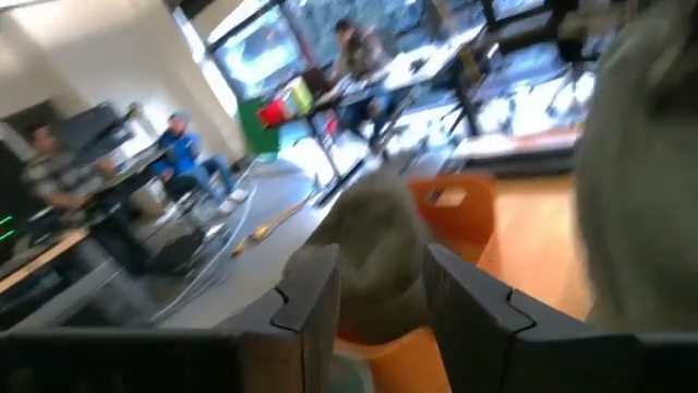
the orange bin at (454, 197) offset from fingertips along pointing direction: 36.7 cm
the orange bin horizontal offset from tool tip: 13.1 cm to the right
